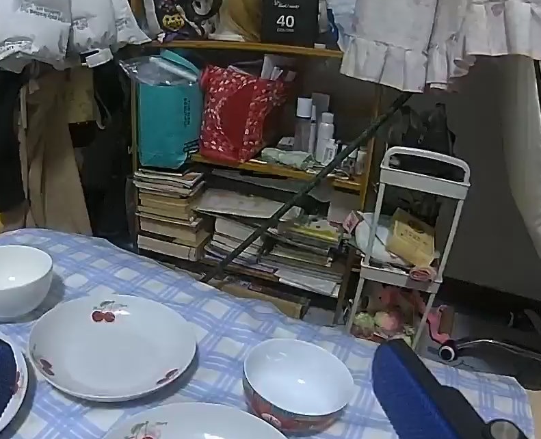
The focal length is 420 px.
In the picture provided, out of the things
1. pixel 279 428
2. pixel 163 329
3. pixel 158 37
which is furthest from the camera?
pixel 158 37

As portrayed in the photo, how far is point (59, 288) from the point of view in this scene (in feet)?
1.755

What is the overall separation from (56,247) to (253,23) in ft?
2.541

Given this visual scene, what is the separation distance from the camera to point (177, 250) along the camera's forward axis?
126.5 centimetres

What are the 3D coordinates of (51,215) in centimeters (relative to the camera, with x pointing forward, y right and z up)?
(122.9, -70.1, 1.2)

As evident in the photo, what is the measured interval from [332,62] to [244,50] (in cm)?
31.6

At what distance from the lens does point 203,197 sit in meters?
1.238

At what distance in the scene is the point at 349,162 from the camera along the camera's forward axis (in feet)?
3.620

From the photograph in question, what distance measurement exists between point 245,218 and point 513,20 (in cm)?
87.1

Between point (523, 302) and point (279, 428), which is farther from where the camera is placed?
point (523, 302)

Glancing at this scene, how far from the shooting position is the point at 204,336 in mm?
494

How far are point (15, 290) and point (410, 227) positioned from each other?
2.728 feet

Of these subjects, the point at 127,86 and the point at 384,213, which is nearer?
the point at 384,213

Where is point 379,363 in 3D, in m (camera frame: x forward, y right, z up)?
(0.105, 0.030, -0.038)

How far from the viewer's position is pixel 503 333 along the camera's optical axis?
3.894 ft

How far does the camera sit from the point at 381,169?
2.781ft

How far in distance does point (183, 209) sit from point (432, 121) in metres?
0.733

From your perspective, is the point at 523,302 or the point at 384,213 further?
the point at 523,302

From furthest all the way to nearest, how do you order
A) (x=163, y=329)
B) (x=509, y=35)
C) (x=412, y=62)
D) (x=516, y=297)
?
(x=516, y=297)
(x=412, y=62)
(x=509, y=35)
(x=163, y=329)

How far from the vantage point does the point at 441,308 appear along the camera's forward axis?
128.9 centimetres

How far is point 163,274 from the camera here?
61.1 cm

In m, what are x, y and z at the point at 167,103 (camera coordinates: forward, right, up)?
(1.056, -0.265, 0.307)

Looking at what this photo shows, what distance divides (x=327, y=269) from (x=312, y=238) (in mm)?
113
